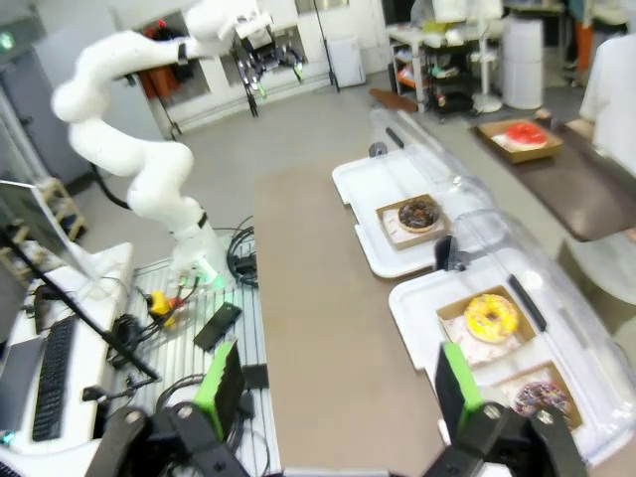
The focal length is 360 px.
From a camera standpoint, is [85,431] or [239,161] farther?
[239,161]

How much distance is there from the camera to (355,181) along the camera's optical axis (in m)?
0.999

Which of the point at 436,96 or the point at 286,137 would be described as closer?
the point at 436,96

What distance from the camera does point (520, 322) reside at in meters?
0.555

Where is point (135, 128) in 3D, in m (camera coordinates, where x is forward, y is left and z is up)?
(3.644, 2.114, 1.366)

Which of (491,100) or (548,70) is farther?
(548,70)

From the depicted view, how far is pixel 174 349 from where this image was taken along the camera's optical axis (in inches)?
35.70

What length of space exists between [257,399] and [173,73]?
4.076 meters

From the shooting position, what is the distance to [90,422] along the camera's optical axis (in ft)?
2.297

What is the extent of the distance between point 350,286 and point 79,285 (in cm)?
98.0

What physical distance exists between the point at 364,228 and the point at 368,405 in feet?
1.382

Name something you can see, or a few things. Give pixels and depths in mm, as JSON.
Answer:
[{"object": "yellow donut", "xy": [491, 318], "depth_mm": 574}]

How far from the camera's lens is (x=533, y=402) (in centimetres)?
43.9

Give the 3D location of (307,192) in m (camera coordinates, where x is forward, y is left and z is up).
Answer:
(1.028, 0.032, 0.157)

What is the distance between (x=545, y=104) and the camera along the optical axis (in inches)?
116.29

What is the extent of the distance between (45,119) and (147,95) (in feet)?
4.984

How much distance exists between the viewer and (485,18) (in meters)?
2.567

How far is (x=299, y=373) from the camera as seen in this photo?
0.627 metres
